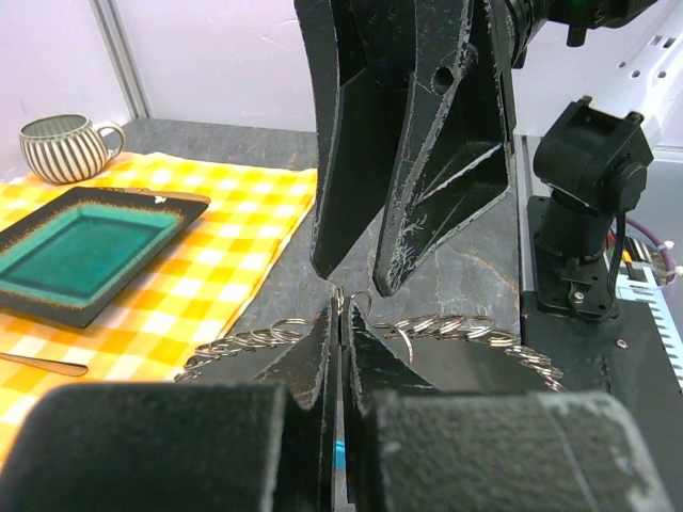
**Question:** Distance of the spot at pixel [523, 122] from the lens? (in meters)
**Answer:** 0.684 m

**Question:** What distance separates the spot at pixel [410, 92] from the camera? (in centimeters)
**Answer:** 15.5 cm

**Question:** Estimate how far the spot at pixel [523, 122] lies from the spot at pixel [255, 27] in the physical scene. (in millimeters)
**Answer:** 471 mm

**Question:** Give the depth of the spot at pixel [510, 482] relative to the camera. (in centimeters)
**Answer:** 2.9 cm

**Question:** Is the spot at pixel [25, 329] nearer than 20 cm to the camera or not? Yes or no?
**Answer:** no

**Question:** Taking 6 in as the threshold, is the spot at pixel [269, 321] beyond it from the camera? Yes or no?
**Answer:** yes

